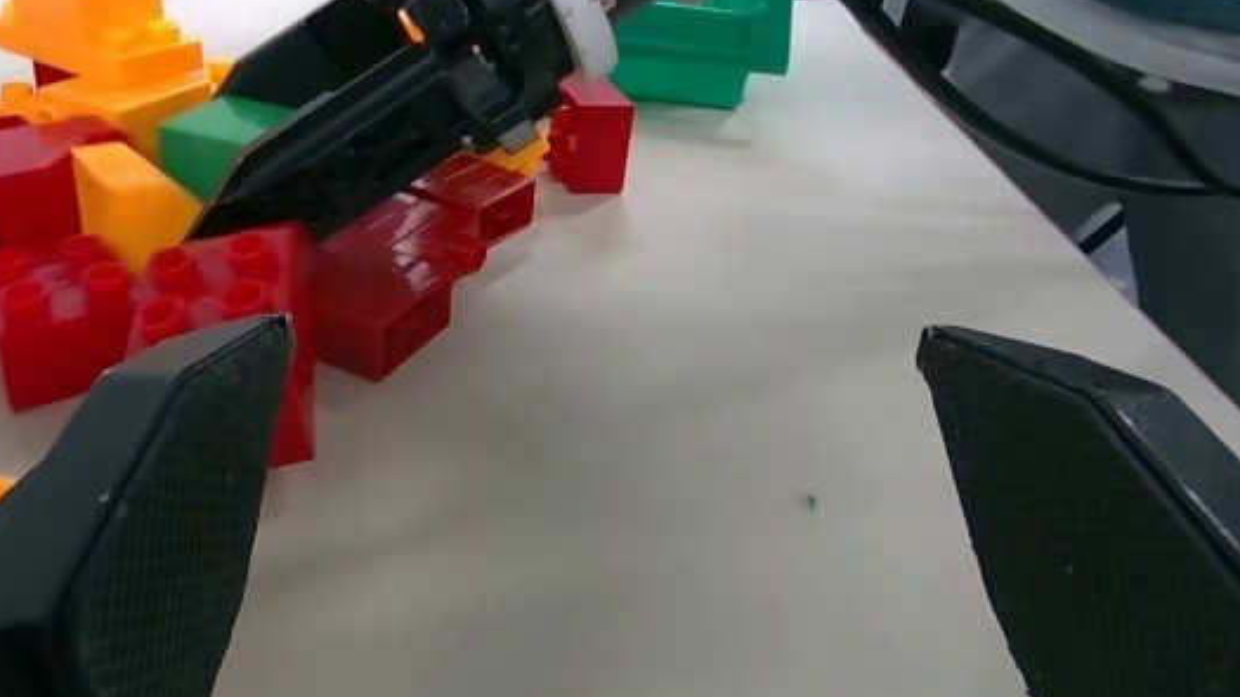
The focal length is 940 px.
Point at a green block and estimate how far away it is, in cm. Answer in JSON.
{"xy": [204, 142], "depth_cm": 23.5}
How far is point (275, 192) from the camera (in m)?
0.21
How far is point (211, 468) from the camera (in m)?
0.08
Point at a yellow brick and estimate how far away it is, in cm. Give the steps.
Position in the image: (142, 213)
Edges: (98, 234), (153, 163)
Apparent span = √((153 - 98)² + (234 - 163)²) = 90 px
Real span ≈ 2.2 cm
Depth = focal length × real span / apparent span = 940 × 2.2 / 90 = 23.0 cm
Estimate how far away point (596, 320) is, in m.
0.26
